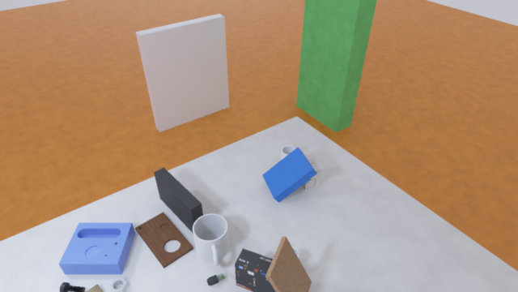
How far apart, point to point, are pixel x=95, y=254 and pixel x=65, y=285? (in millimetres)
84
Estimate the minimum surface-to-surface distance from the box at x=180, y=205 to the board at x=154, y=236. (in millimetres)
21
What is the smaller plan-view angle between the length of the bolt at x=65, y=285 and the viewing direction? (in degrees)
85
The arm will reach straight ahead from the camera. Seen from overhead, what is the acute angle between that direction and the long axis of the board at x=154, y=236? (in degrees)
41
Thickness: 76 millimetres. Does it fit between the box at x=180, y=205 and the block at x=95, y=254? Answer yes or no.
Yes.
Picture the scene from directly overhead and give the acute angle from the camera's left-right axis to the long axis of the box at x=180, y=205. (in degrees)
47
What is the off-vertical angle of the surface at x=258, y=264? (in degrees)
90
